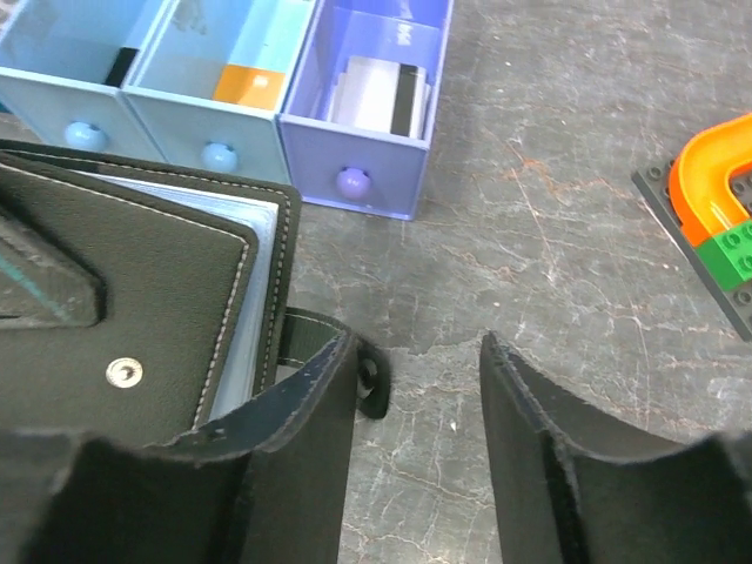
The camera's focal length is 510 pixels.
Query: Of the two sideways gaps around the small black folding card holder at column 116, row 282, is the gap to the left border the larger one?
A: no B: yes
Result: A
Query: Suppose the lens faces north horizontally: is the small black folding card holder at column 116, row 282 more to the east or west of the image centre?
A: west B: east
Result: A
